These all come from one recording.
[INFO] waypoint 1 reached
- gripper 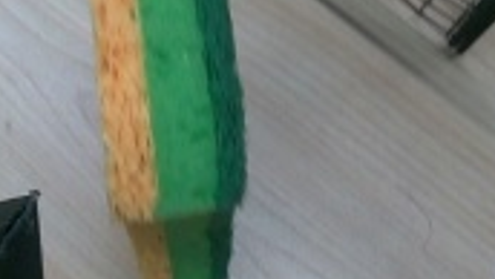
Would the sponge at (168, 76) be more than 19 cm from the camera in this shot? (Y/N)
N
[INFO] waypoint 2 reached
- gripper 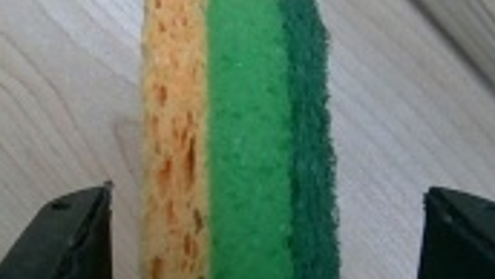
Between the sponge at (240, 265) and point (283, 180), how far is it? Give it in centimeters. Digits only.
1.2
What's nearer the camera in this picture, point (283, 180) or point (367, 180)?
point (283, 180)
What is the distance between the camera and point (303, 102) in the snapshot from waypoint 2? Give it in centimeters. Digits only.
8.5
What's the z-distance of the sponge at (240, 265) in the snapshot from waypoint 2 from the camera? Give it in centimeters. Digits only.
7.9
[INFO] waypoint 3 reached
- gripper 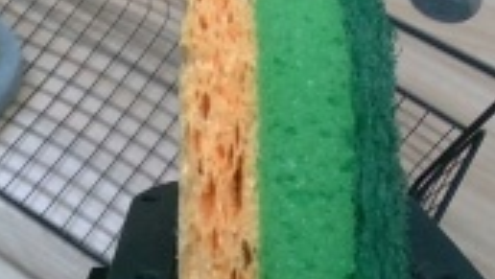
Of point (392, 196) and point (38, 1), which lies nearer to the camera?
point (392, 196)
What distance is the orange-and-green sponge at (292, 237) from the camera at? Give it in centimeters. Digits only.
7.2
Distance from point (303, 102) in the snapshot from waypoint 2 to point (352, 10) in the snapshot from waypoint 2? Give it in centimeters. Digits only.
10.9
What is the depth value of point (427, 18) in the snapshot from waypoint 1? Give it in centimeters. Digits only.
24.1
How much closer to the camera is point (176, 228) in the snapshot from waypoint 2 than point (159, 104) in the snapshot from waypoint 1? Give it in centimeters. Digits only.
3.1
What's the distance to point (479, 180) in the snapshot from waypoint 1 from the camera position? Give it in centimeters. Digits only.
22.3
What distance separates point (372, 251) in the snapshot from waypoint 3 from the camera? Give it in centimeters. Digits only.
7.2
